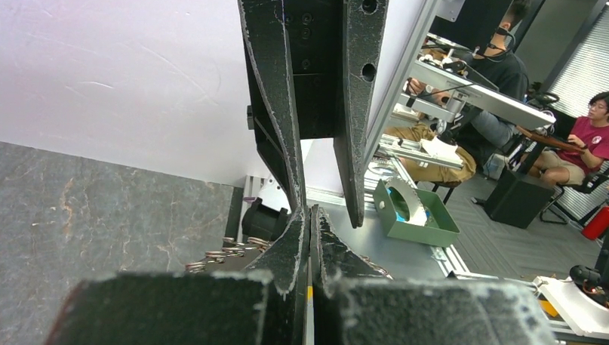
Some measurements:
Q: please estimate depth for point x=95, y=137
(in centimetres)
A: Roughly 80.2 cm
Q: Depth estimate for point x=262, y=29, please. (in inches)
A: Roughly 6.2 in
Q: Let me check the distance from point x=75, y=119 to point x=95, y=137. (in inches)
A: Roughly 2.1 in
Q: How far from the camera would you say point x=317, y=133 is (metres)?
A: Roughly 0.222 m
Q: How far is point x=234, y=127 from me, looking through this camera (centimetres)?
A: Roughly 81.9 cm
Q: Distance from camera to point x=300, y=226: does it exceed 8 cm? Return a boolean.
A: True
